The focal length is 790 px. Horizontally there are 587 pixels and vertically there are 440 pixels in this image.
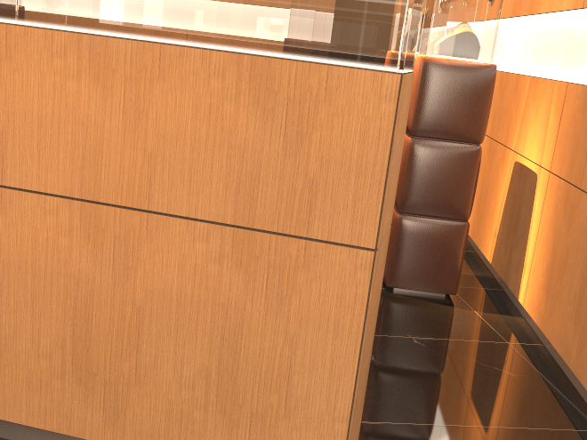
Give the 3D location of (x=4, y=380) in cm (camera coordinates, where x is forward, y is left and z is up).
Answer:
(270, 100, -55)

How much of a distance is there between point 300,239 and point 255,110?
0.40 metres

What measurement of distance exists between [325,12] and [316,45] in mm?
96

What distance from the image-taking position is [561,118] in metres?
4.50

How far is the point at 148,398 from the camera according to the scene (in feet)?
8.49

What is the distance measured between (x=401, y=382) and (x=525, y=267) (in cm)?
152

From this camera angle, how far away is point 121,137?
95.6 inches

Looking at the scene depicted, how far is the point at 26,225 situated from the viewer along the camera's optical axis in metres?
2.56

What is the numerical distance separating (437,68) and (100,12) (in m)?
2.79

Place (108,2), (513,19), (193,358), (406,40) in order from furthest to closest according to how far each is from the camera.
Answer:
(513,19)
(193,358)
(108,2)
(406,40)

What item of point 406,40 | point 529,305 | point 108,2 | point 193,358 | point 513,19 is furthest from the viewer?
point 513,19

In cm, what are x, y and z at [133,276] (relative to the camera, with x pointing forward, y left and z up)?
(251, 51, -18)

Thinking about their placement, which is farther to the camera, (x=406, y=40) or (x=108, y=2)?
(x=108, y=2)

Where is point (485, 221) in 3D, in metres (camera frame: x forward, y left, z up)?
(6.02, -1.46, -0.01)

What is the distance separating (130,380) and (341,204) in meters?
0.93

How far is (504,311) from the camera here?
498 cm

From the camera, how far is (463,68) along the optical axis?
4738mm

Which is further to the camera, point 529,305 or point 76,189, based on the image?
point 529,305

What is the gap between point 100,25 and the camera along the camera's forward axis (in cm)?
238

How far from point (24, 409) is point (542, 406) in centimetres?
229

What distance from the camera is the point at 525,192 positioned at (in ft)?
16.5

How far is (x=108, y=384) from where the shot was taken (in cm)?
261

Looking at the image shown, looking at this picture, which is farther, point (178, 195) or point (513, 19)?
point (513, 19)
